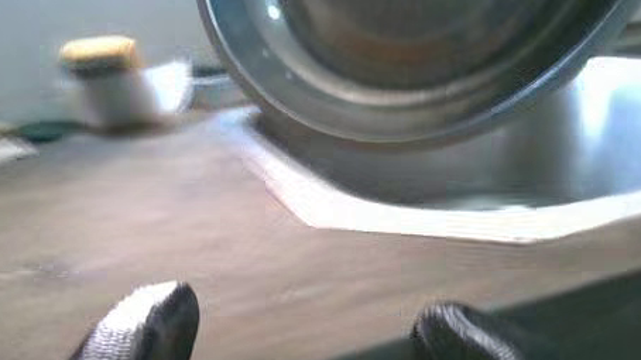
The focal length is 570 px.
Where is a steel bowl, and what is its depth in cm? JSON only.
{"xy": [376, 26], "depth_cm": 29.0}
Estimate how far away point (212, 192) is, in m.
0.422
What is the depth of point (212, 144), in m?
0.576
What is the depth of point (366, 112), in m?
0.282
